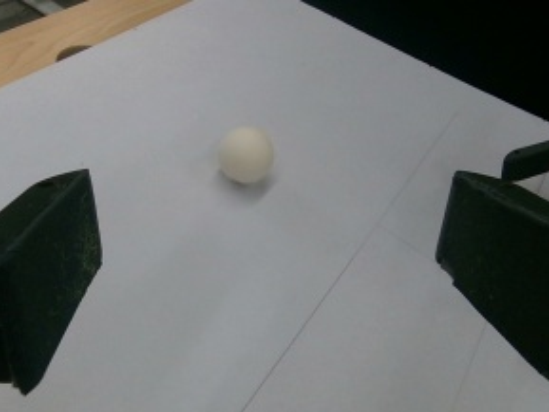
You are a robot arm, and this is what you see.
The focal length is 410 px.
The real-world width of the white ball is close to 1.5 inches.
